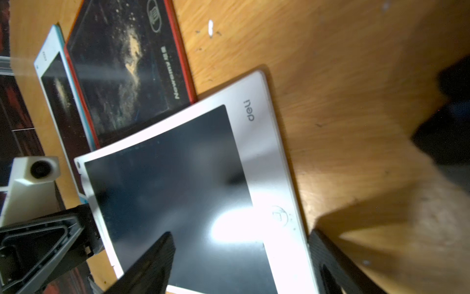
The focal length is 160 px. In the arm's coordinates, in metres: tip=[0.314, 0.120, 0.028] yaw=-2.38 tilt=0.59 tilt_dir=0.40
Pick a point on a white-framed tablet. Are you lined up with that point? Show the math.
White-framed tablet: at (194, 178)
Spot straight below the gripper: (246, 227)
Offset right in the picture ≈ -0.041 m
Offset up in the picture ≈ 0.022 m
Picture right, in the arm's axes = (cos(yaw), sin(yaw)) = (cos(-2.38), sin(-2.38)) = (-0.724, -0.690)
Picture up, in the arm's axes = (-sin(yaw), cos(yaw)) = (0.690, -0.724)
Move = offset right × picture right + offset up × picture up = -0.041 × (-0.724, -0.690) + 0.022 × (0.690, -0.724) = (0.045, 0.012) m
Goal = tip + move = (0.314, 0.120) + (0.045, 0.012) = (0.359, 0.132) m
Length of the move = √(0.045² + 0.012²) = 0.047 m
Lined up (within 0.02 m)? 0.047 ≥ 0.02, so no
